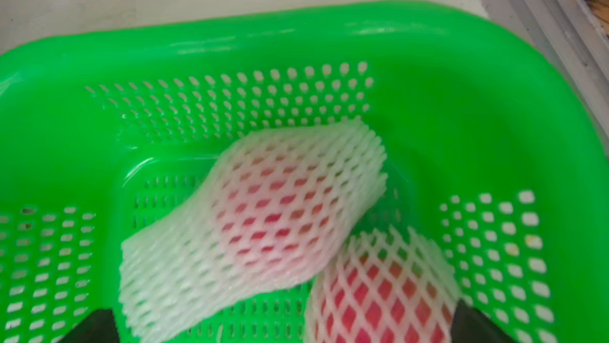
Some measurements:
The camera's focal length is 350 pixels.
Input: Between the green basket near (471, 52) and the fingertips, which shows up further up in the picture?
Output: the green basket near (471, 52)
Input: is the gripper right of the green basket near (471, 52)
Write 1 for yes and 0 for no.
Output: 0
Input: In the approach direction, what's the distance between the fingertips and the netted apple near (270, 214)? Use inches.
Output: 2.1 inches
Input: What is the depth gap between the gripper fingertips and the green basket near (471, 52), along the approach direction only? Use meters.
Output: 0.061 meters
